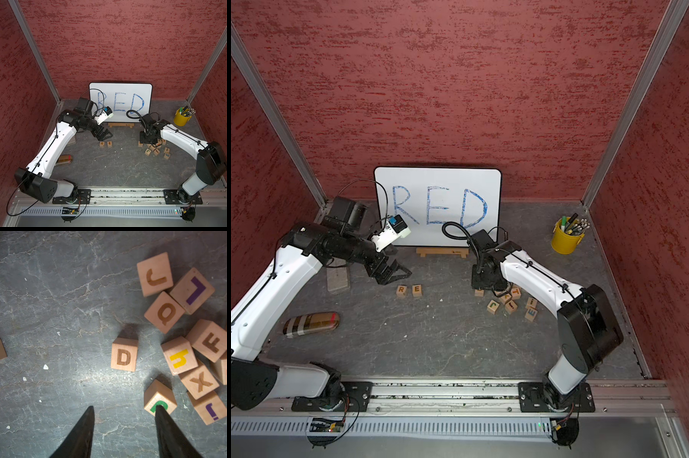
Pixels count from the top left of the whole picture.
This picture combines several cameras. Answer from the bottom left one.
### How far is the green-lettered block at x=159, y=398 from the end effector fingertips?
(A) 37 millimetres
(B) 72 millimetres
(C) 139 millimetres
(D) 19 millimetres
B

